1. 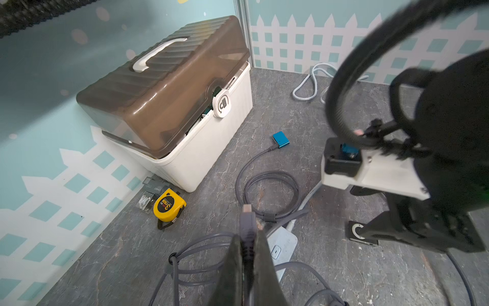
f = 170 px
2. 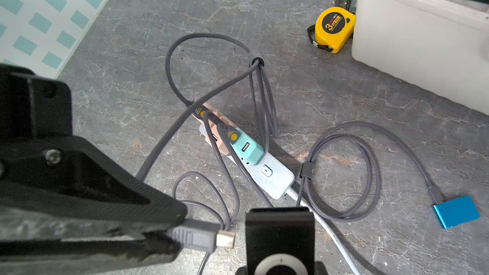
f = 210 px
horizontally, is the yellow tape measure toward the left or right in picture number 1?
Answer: left
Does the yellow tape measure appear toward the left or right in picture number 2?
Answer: right
